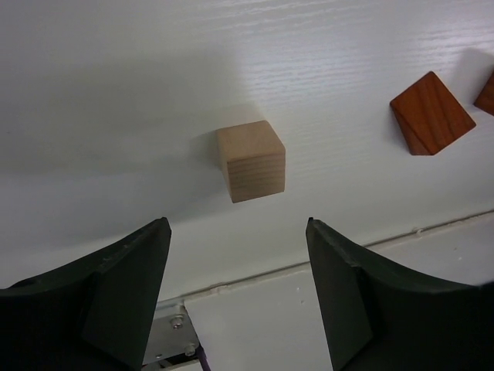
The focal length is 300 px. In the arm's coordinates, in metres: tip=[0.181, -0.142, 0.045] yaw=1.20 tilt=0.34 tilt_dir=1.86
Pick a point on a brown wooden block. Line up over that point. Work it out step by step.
Brown wooden block: at (433, 119)
Where the gripper would land: (218, 172)
Gap right in the picture ~ 0.129 m
Gap up in the picture ~ 0.027 m
Picture right, in the arm's axes = (cos(yaw), sin(yaw)) = (cos(1.20), sin(1.20)) = (0.362, 0.932)
Picture up, in the arm's axes = (-sin(yaw), cos(yaw)) = (-0.932, 0.362)
Move = gap right * picture right + gap up * picture up = 0.129 * (0.362, 0.932) + 0.027 * (-0.932, 0.362) = (0.022, 0.130) m
New position = tip + move = (0.181, -0.142) + (0.022, 0.130) = (0.203, -0.012) m
Distance to move = sqrt(0.022**2 + 0.130**2) = 0.132 m
Lined up to begin with (within 0.02 m)? 0.132 >= 0.02, so no
